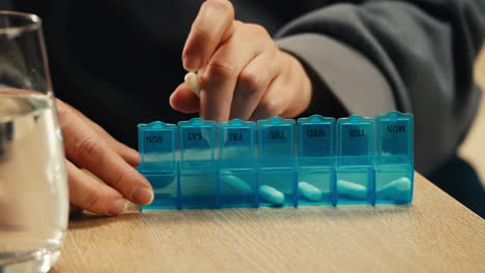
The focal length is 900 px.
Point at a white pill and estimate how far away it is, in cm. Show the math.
Pixel: (236, 184)
Endpoints: (221, 176), (251, 191)
Apparent size = sqrt((251 - 221)^2 + (191 - 176)^2) = 34 px
True size ≈ 1.8 cm
Depth = focal length * true size / apparent size = 900 * 1.8 / 34 = 47.6 cm
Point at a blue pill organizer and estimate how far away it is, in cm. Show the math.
Pixel: (278, 161)
Endpoints: (137, 168), (412, 159)
Apparent size = sqrt((412 - 137)^2 + (168 - 159)^2) = 275 px
True size ≈ 14.9 cm
Depth = focal length * true size / apparent size = 900 * 14.9 / 275 = 48.8 cm
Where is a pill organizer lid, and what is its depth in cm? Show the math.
Pixel: (395, 139)
Endpoints: (394, 162), (395, 111)
Apparent size = sqrt((395 - 394)^2 + (162 - 111)^2) = 51 px
True size ≈ 2.8 cm
Depth = focal length * true size / apparent size = 900 * 2.8 / 51 = 49.4 cm
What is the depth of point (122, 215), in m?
0.477
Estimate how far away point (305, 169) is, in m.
0.485
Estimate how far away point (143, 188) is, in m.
0.475
